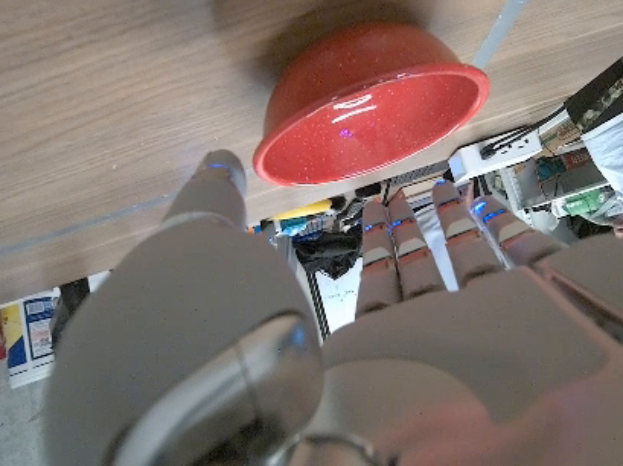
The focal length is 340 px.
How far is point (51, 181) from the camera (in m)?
0.262
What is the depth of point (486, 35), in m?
0.261
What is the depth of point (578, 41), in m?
0.326
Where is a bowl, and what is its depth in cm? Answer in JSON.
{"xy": [370, 104], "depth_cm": 28.7}
